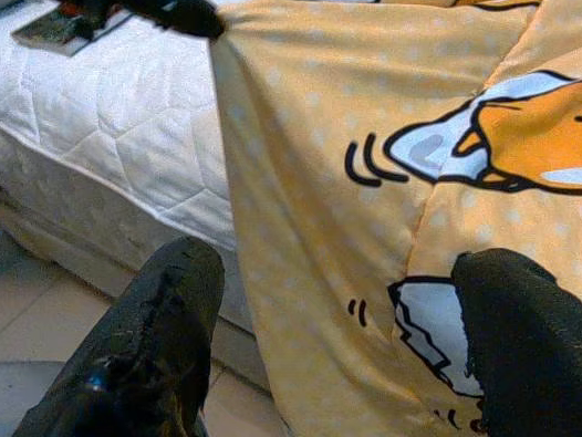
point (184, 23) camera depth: 29.2 cm
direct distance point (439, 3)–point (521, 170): 17.3 cm
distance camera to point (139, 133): 55.2 cm
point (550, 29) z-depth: 37.5 cm
